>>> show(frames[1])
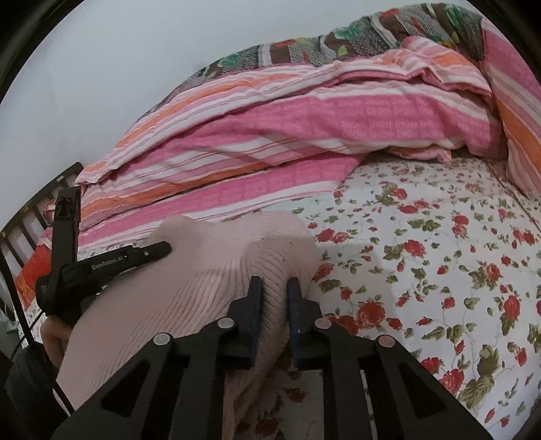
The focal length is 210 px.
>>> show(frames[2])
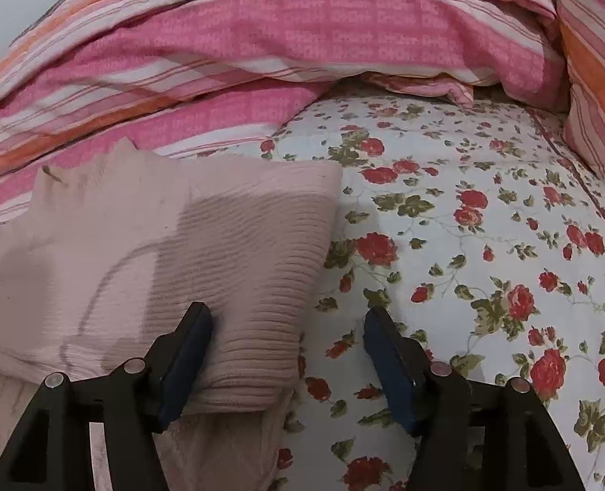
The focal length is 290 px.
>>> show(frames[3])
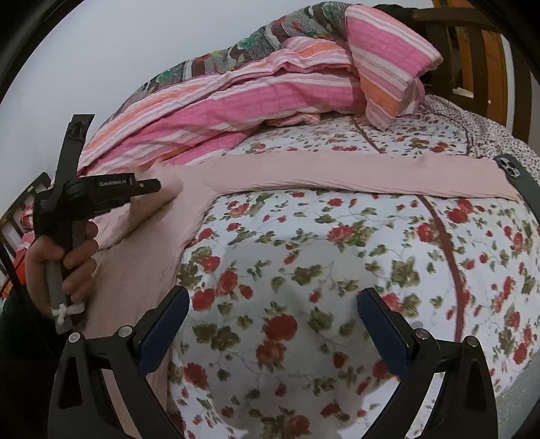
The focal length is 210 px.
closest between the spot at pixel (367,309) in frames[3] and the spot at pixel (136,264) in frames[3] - the spot at pixel (367,309) in frames[3]
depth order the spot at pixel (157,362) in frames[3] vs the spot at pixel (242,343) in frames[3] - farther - the spot at pixel (242,343) in frames[3]
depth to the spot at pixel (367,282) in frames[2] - 0.130 metres
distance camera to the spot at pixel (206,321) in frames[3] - 0.134 metres
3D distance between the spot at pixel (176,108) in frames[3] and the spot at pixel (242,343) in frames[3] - 0.496 metres
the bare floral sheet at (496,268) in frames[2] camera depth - 0.122 metres
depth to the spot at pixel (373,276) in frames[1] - 0.145 metres
